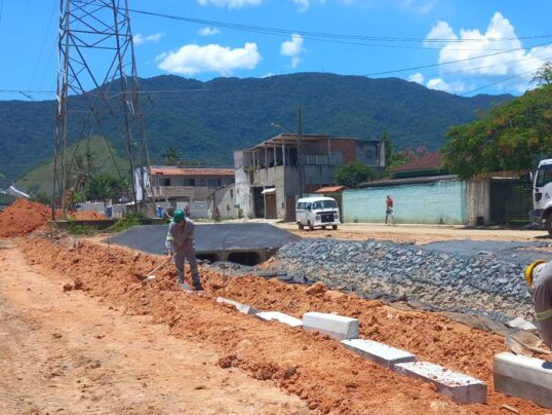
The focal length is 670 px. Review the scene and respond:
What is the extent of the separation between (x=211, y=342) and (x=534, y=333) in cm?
411

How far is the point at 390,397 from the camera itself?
17.8 ft

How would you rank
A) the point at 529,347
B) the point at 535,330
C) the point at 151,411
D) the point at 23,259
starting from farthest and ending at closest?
the point at 23,259, the point at 535,330, the point at 529,347, the point at 151,411

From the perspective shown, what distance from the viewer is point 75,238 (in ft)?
90.4

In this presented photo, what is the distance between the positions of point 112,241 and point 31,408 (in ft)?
60.4

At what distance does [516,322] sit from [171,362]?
188 inches

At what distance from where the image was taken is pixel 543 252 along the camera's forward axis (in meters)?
13.4

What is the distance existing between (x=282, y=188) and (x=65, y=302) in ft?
135

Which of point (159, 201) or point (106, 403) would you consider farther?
point (159, 201)

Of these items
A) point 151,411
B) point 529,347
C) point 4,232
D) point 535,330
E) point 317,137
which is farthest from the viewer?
point 317,137

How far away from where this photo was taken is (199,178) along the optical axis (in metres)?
74.9

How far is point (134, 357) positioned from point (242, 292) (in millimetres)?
5089

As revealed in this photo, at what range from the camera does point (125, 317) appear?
9.92 meters

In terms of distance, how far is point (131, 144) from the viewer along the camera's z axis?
33.0 m

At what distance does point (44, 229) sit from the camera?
30.8 metres

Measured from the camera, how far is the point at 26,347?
8.07 m

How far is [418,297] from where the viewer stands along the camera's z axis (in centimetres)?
1274

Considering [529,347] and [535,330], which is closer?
[529,347]

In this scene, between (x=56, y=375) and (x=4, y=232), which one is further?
(x=4, y=232)

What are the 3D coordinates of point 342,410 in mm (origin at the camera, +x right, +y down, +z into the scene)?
(534, 1634, 5313)

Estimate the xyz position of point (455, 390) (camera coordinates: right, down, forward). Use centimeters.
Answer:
(149, 153, 546)

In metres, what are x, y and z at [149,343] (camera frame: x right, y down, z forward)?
(-1.53, 1.65, 8.15)

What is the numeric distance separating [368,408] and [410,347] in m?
2.80
